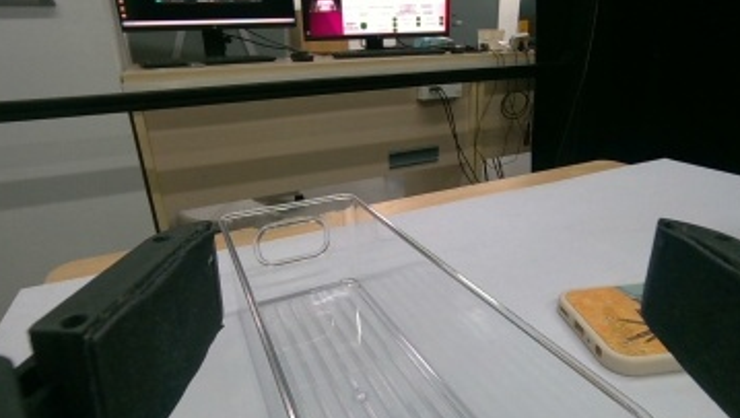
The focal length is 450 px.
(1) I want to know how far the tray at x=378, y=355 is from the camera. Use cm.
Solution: 27.4 cm.
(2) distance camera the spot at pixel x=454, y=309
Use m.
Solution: 0.250 m.
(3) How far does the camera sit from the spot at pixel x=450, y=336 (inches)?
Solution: 10.3 in.
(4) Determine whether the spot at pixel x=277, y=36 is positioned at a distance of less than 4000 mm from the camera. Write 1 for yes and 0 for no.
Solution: 1
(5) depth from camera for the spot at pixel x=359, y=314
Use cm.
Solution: 31.7 cm.
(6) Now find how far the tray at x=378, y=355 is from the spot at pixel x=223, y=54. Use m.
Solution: 1.757 m.
